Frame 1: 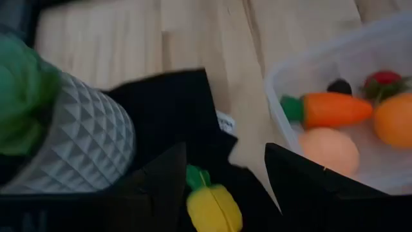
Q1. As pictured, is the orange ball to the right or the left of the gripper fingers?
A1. Right.

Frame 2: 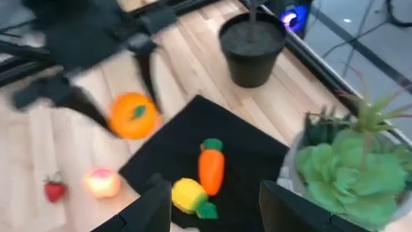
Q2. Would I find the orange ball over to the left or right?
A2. Left.

